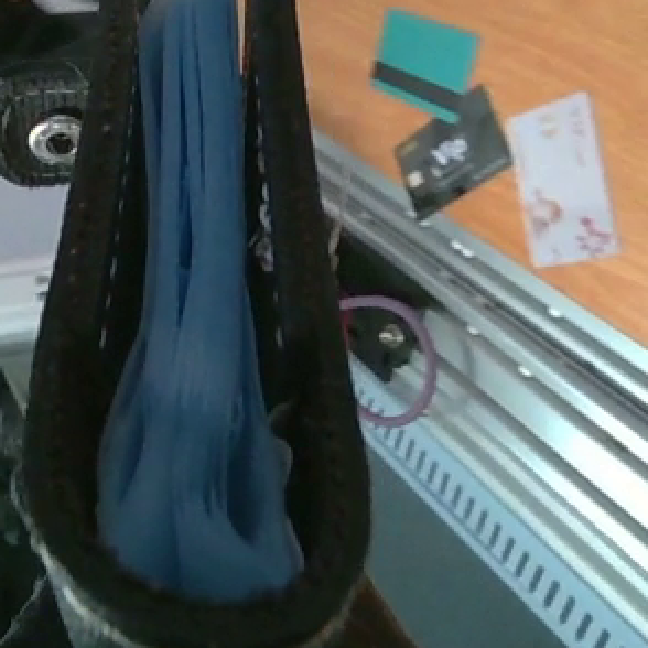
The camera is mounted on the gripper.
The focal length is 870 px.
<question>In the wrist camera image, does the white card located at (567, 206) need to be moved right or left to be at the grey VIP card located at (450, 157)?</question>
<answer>Left.</answer>
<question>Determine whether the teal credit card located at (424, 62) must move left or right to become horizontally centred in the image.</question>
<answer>Left.</answer>
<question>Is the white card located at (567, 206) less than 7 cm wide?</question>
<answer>Yes.</answer>
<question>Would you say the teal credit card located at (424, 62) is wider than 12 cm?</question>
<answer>No.</answer>
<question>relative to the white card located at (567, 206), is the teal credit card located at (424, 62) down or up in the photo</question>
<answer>Up.</answer>
